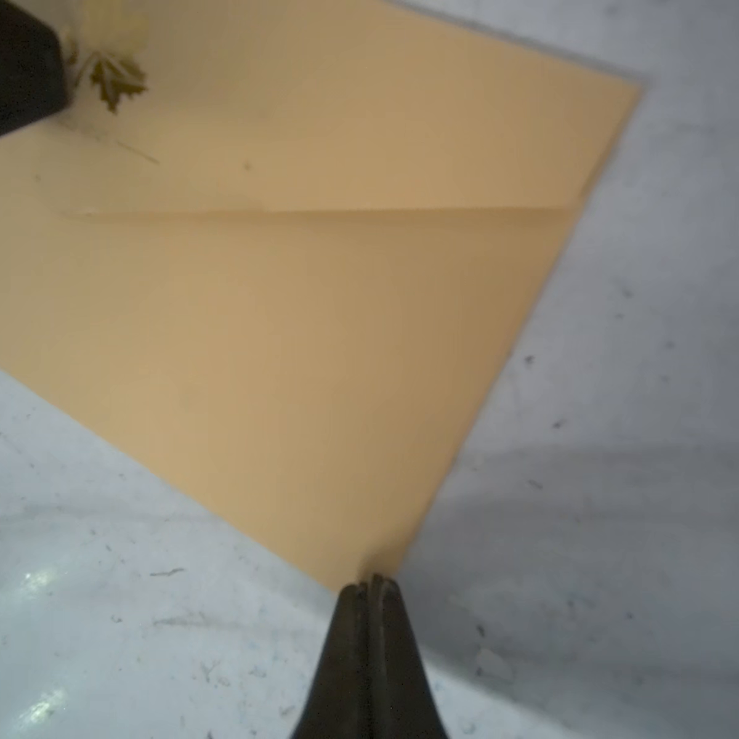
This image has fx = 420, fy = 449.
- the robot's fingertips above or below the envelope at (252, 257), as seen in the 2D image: Below
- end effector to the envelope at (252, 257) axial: 1 in
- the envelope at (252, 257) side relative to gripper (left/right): Left
